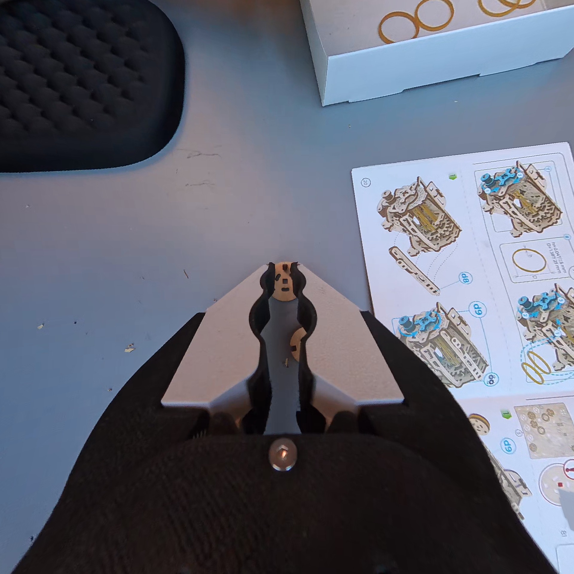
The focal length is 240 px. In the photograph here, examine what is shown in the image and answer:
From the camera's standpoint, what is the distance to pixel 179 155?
174mm

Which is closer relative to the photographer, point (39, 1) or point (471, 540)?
point (471, 540)

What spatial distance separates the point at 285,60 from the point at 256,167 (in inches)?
3.41

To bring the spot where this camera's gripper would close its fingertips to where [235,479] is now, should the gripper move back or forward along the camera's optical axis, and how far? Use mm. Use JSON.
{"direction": "back", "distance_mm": 107}

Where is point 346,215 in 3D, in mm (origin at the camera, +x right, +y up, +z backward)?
(40, 48, -162)

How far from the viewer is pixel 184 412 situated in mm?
62

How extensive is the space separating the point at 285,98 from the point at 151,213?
127mm

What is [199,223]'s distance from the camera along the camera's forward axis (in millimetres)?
167

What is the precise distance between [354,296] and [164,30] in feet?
0.745

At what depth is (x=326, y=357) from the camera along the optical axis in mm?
77

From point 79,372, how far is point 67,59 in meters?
0.215

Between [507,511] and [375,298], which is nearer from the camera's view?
[507,511]

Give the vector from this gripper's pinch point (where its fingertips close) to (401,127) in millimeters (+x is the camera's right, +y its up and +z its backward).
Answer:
(81, 98, -14)

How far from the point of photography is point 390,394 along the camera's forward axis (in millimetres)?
66

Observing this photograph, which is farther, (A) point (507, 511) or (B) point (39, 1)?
(B) point (39, 1)

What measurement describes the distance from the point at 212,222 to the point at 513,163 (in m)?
0.205

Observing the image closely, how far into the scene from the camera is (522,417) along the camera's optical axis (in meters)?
0.138

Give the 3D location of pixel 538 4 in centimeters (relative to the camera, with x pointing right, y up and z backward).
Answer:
(17.8, 20.0, -17.0)

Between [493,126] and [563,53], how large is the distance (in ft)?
0.218

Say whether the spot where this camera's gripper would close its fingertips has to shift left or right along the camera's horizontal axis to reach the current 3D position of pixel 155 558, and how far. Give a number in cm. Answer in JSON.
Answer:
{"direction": "left", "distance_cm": 1.9}

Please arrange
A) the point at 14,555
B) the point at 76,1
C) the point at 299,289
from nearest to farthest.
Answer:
the point at 299,289, the point at 14,555, the point at 76,1

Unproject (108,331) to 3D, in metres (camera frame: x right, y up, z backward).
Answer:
(-0.119, -0.030, -0.162)

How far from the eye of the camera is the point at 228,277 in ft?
0.531

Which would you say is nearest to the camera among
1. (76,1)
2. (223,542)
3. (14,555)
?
(223,542)

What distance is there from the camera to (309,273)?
0.396ft

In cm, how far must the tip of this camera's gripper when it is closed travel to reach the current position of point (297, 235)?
2.5

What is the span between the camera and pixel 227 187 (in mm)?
169
